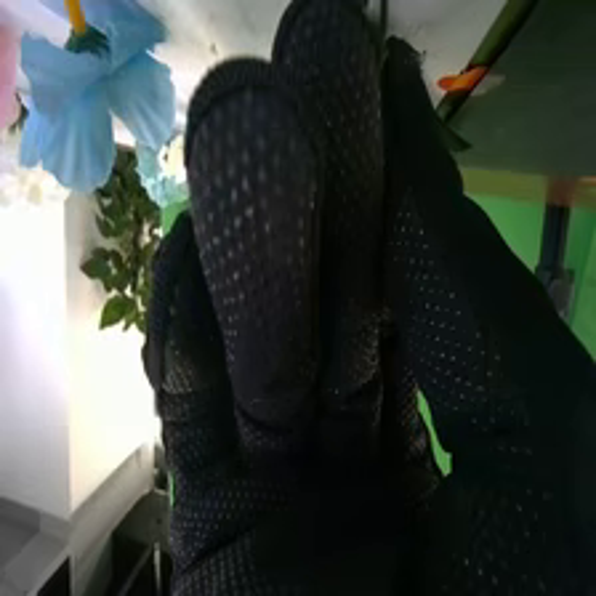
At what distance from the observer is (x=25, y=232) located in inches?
98.73

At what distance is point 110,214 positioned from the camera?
2617 mm

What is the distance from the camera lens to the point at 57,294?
8.271ft

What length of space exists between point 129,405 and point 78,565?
0.857m

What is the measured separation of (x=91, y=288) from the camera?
267.6 cm

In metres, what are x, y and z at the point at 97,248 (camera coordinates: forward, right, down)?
(2.642, -1.806, -0.236)

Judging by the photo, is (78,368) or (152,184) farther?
(78,368)

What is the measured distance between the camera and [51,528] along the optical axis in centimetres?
266.6

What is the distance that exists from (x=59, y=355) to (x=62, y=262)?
456 mm

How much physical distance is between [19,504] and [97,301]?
122.6 cm

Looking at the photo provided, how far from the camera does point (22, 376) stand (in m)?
2.609

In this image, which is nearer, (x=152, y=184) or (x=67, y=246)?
(x=152, y=184)

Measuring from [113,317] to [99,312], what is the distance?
0.625ft

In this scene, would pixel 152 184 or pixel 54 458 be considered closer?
pixel 152 184

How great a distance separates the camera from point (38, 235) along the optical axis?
2500 millimetres

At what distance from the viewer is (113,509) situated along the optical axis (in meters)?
2.919

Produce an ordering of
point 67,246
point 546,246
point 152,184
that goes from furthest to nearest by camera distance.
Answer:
point 67,246 > point 546,246 > point 152,184

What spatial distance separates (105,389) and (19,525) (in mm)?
954

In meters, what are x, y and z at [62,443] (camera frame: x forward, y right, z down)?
(2.617, -2.096, 0.727)

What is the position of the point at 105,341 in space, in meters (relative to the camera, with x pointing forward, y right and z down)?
(2.800, -1.838, 0.242)

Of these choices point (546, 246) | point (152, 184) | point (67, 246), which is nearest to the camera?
point (152, 184)

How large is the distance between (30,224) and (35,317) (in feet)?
1.461

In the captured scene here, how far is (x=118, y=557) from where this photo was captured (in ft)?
9.488
